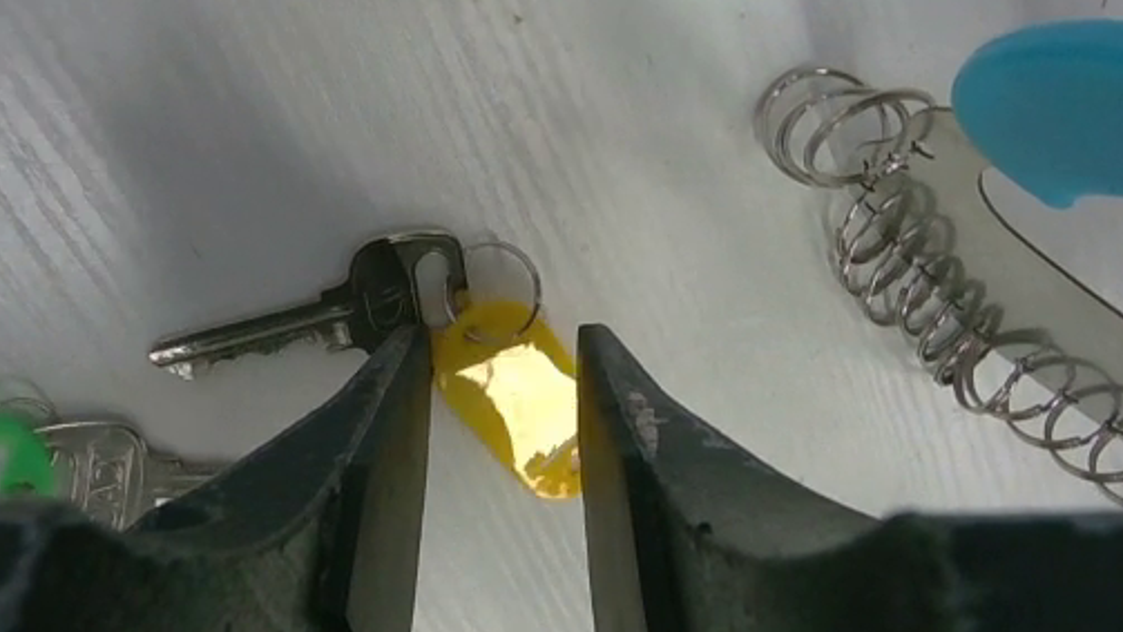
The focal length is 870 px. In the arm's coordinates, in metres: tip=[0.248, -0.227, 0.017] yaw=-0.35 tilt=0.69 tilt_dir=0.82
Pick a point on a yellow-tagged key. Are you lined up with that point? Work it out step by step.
Yellow-tagged key: pixel (512, 398)
Going straight down, the gripper lands at: (495, 335)
Offset right in the picture ≈ 0.003 m
Offset up in the picture ≈ -0.013 m
Picture right, in the arm's axes = (cos(yaw), sin(yaw)) = (cos(-0.35), sin(-0.35)) = (0.939, -0.343)
Picture up, in the arm's axes = (-sin(yaw), cos(yaw)) = (0.343, 0.939)
Move = offset right × picture right + offset up × picture up = 0.003 × (0.939, -0.343) + (-0.013) × (0.343, 0.939) = (-0.002, -0.013) m
Target = tip + move = (0.248, -0.227) + (-0.002, -0.013) = (0.246, -0.240) m
Distance to move = √((-0.002)² + (-0.013)²) = 0.013 m
Lined up (within 0.02 m)? 0.013 < 0.02, so yes
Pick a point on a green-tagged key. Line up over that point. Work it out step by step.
Green-tagged key: pixel (88, 463)
Going straight down, the gripper lands at: (495, 335)
Offset right in the picture ≈ -0.067 m
Offset up in the picture ≈ -0.014 m
Picture right, in the arm's axes = (cos(yaw), sin(yaw)) = (cos(-0.35), sin(-0.35)) = (0.939, -0.343)
Picture up, in the arm's axes = (-sin(yaw), cos(yaw)) = (0.343, 0.939)
Move = offset right × picture right + offset up × picture up = -0.067 × (0.939, -0.343) + (-0.014) × (0.343, 0.939) = (-0.068, 0.010) m
Target = tip + move = (0.248, -0.227) + (-0.068, 0.010) = (0.180, -0.217) m
Distance to move = √((-0.068)² + 0.010²) = 0.069 m
Lined up already (within 0.02 m)? 0.069 ≥ 0.02, so no
